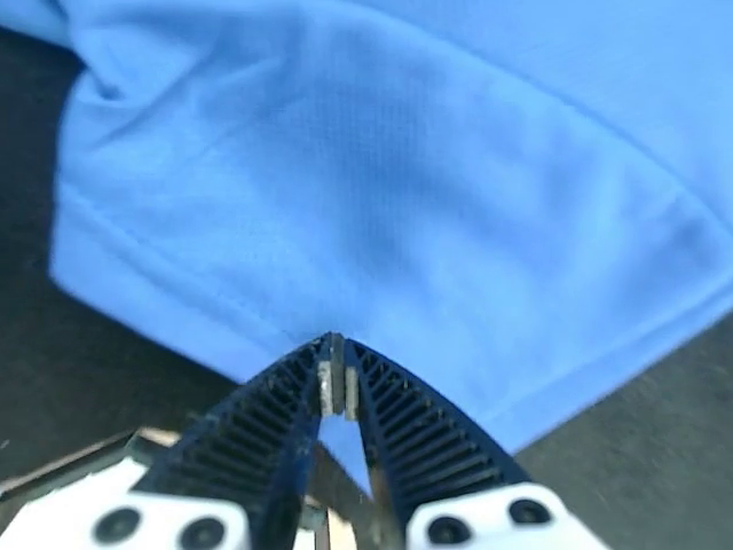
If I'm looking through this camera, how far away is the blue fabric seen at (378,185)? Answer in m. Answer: ~0.120 metres
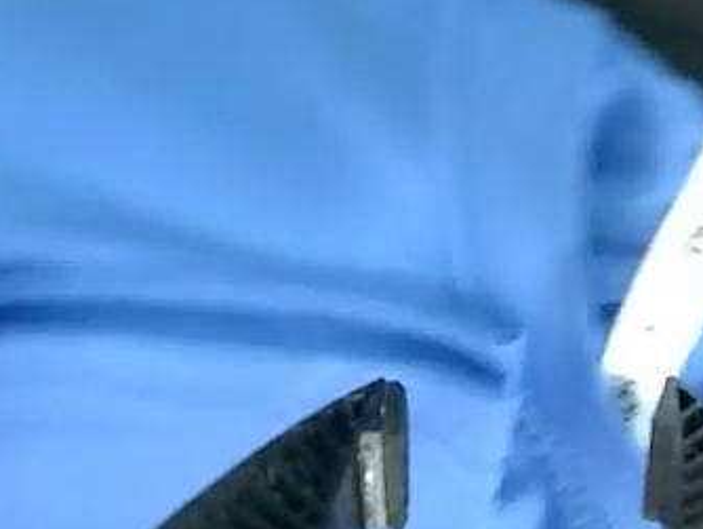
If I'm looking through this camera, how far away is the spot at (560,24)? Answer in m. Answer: ~0.136 metres
